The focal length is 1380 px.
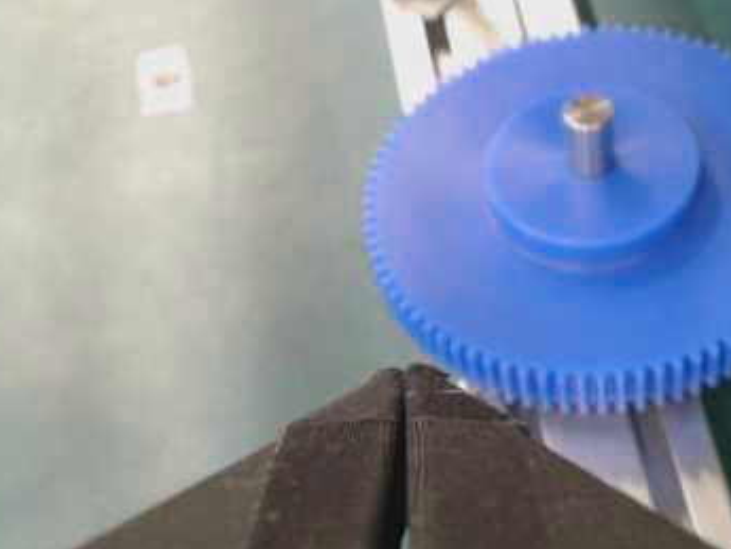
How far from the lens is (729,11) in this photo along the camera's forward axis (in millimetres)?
453

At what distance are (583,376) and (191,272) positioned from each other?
162 millimetres

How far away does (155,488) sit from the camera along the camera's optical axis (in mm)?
386

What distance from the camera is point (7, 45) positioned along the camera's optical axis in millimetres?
515

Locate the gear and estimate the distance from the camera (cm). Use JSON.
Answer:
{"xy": [594, 316], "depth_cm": 31.7}

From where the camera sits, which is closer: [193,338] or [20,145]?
[193,338]

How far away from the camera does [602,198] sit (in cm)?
32.4

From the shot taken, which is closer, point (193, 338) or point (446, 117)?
point (446, 117)

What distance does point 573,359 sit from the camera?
0.310m

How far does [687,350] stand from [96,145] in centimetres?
24.0

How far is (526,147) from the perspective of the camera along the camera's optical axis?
0.340m

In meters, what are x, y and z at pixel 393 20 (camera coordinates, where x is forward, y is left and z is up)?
(0.439, -0.009, 0.080)

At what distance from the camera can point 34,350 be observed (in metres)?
0.424

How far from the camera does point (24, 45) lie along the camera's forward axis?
513mm

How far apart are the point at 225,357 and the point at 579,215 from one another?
0.131 metres

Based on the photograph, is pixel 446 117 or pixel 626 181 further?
pixel 446 117

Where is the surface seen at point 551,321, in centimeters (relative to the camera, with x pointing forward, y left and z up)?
(31.8, -4.3, -1.1)
